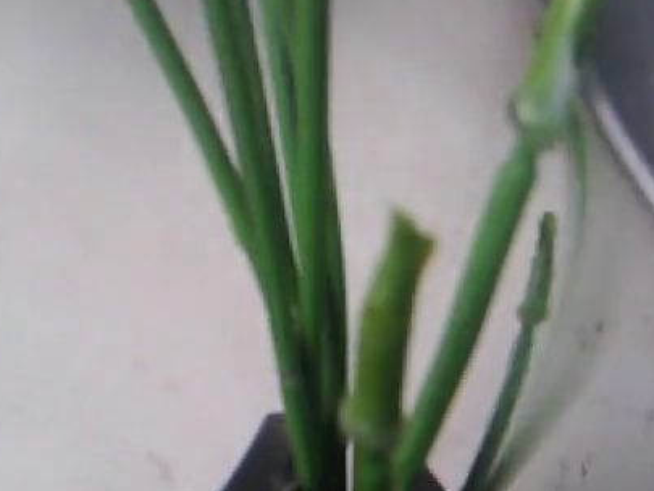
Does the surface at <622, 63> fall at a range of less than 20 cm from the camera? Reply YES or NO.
YES
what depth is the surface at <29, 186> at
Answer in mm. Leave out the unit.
170
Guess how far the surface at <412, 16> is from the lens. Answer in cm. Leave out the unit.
15.8
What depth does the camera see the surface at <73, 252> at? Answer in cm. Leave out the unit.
17.2
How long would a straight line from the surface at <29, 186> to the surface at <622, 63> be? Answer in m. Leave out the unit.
0.121
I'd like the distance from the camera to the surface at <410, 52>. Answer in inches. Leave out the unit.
6.3
